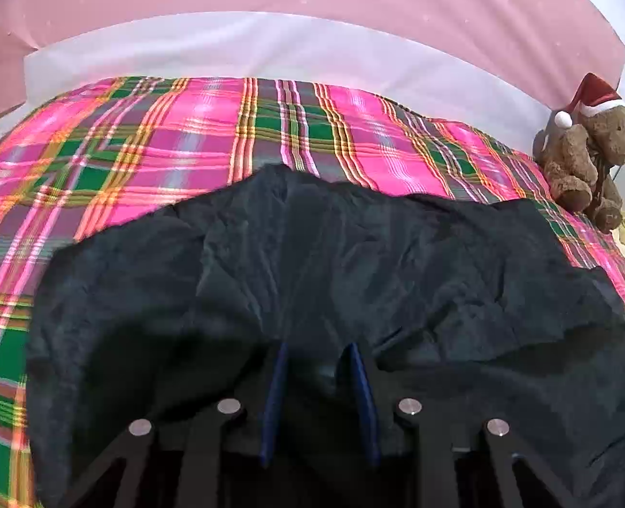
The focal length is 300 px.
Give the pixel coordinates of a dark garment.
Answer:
[343,270]

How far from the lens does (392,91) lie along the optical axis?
1.882ft

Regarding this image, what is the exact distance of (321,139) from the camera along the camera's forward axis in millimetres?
383

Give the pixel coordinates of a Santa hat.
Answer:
(598, 93)

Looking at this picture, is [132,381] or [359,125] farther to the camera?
[359,125]

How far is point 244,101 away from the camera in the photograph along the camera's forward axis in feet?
1.355

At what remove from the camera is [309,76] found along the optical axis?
535mm

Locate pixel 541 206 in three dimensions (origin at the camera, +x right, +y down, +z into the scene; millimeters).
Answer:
(470, -107, 472)

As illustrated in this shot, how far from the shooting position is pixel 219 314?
10.8cm

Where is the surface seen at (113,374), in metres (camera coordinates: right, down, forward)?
(-0.074, 0.043, 0.086)

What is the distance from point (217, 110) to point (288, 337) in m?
0.378

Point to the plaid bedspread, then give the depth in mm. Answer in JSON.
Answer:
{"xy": [151, 144], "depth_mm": 291}

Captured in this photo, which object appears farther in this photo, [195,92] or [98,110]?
[195,92]

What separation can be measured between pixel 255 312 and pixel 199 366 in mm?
30

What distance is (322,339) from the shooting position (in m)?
0.111

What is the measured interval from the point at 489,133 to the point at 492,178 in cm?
28.9

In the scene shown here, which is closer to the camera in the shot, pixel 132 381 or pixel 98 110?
pixel 132 381

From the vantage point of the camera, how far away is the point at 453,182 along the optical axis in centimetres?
40.2

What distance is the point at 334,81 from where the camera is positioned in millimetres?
547

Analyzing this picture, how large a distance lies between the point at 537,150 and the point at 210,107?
0.893 meters
